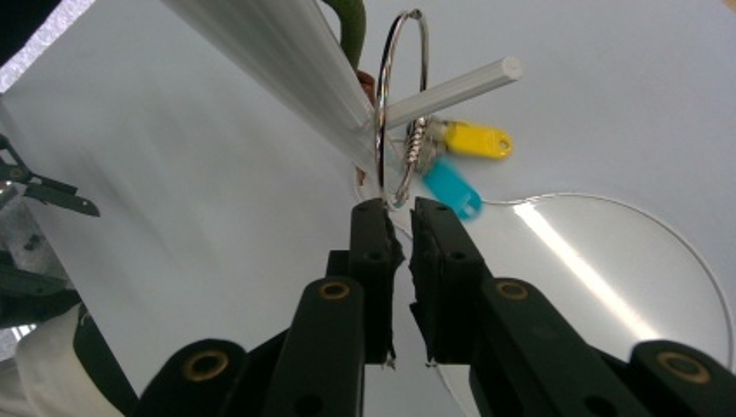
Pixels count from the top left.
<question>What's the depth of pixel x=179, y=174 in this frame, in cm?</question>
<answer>31.1</answer>
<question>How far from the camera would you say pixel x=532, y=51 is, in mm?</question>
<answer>256</answer>
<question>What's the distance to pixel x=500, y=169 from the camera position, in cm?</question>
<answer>25.4</answer>
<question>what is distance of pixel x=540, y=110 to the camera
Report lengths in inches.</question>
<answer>9.9</answer>
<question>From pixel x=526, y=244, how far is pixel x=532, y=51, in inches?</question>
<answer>5.2</answer>
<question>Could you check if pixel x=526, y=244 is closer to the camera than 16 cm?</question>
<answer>No</answer>
